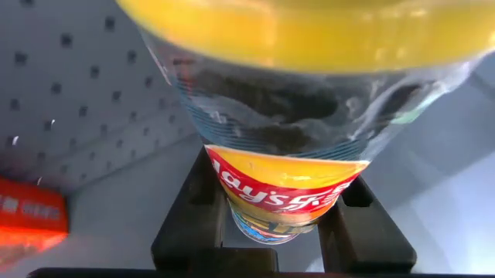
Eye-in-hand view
Q1. Tell me the distance from the viewpoint to the point at (75,40).
A1. 14.0 cm.

Q2. Tell me the distance from the viewpoint to the point at (100,24).
A2. 14.0 cm.

Q3. Tell me the distance from the viewpoint to the point at (102,192).
A3. 24.2 cm.

Q4. Tell me the distance from the viewpoint to the point at (59,205).
A4. 22.7 cm.

Q5. Tell me the distance from the viewpoint to the point at (62,257).
A5. 21.9 cm.

Q6. Tell me the distance from the viewpoint to the point at (119,19).
A6. 14.3 cm.

Q7. distance camera the point at (94,159)
A7. 22.2 cm.

